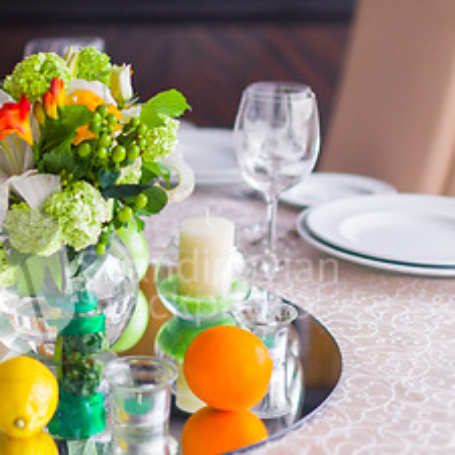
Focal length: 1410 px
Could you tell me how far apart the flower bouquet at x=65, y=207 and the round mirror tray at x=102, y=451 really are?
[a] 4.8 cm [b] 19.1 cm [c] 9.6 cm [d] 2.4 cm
[b]
